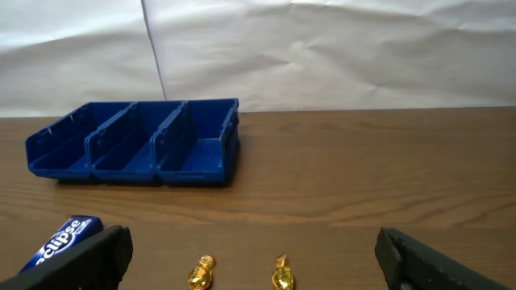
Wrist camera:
> Is it more than 59 centimeters in a straight line from the gripper's fingertips to the blue pack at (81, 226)?
nope
> From the camera's viewpoint, is the gripper to the left of the blue tray at (121, 141)?
nope
> is the blue tray at (121, 141) down or up from the blue pack in the frame
up
